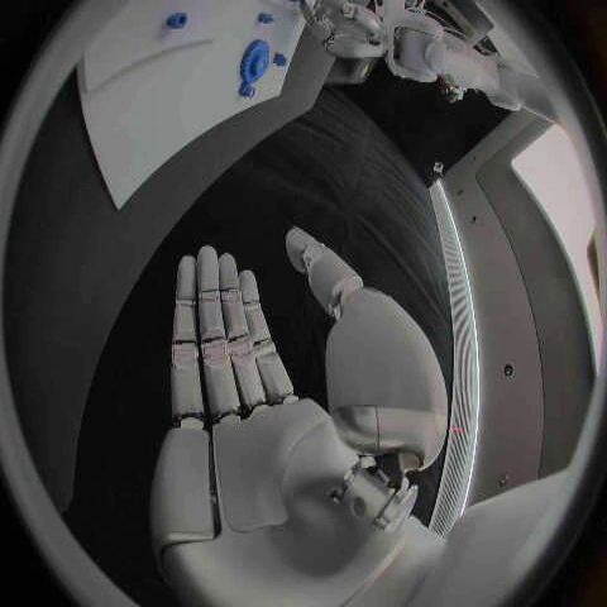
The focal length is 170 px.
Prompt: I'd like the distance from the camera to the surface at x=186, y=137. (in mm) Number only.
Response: 155

